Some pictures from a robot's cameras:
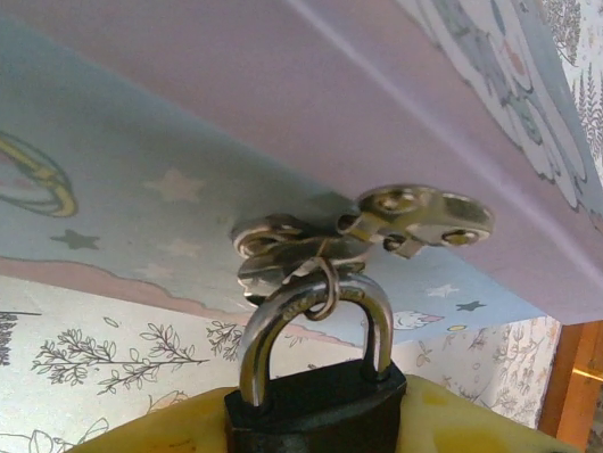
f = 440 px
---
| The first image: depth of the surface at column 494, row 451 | 6.6 cm |
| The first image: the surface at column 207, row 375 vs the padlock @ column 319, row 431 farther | the surface at column 207, row 375 |
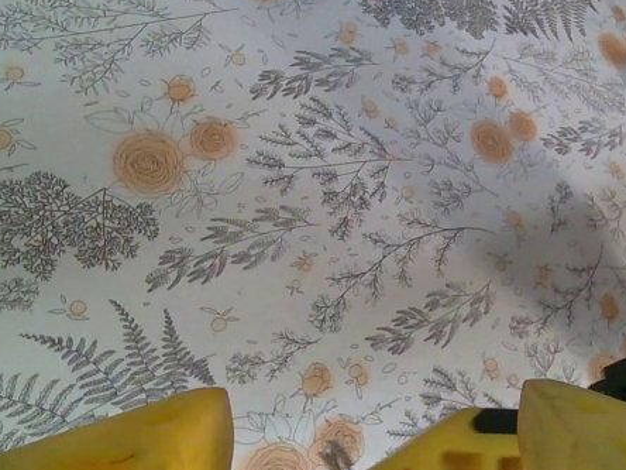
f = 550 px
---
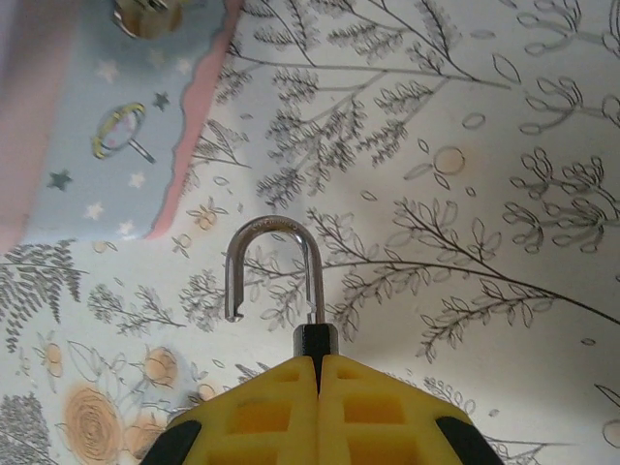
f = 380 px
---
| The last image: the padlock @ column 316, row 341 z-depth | 10.0 cm |
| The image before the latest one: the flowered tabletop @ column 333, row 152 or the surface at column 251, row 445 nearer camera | the surface at column 251, row 445 |
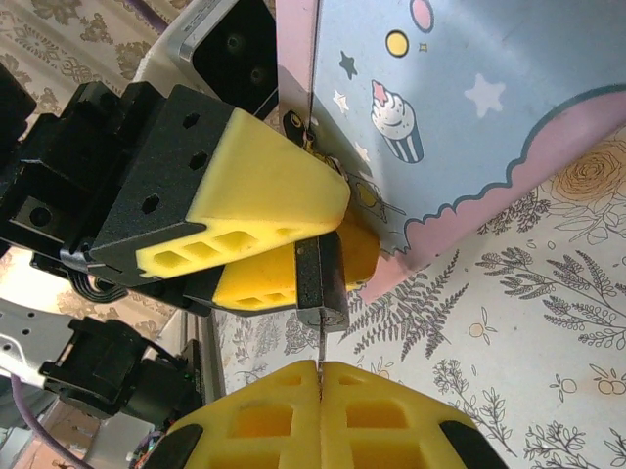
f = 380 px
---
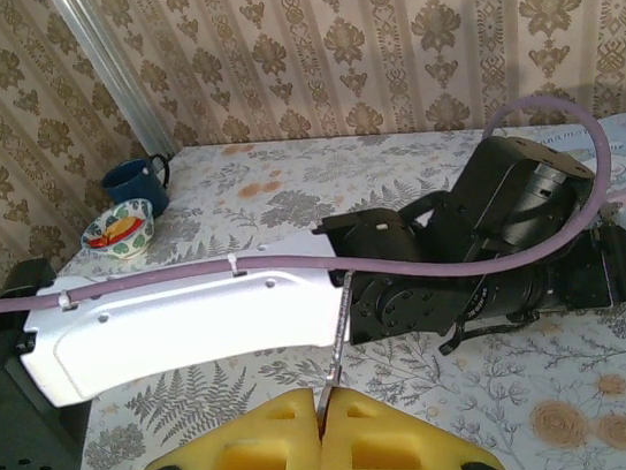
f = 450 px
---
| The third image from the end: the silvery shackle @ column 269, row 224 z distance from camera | 11.8 cm |
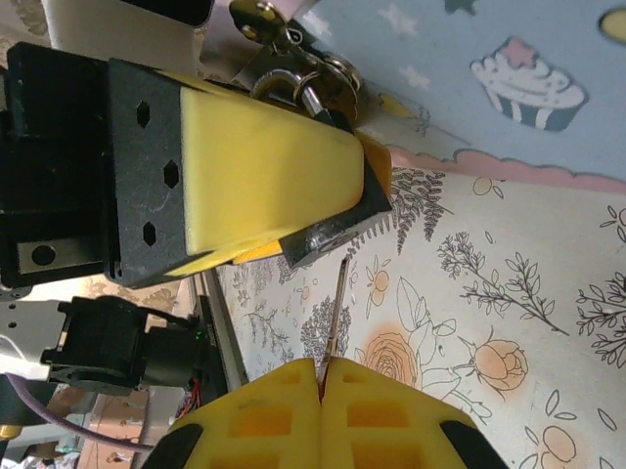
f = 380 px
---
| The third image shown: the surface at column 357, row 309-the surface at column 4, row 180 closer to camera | the surface at column 4, row 180 |
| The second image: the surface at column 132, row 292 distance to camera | 31.1 cm |
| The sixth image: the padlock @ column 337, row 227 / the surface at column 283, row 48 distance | 4.4 cm |
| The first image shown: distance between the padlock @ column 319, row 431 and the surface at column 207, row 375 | 11.0 cm |
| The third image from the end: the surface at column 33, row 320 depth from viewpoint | 37.1 cm |
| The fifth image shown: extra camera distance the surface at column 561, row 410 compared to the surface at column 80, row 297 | 10.1 cm |
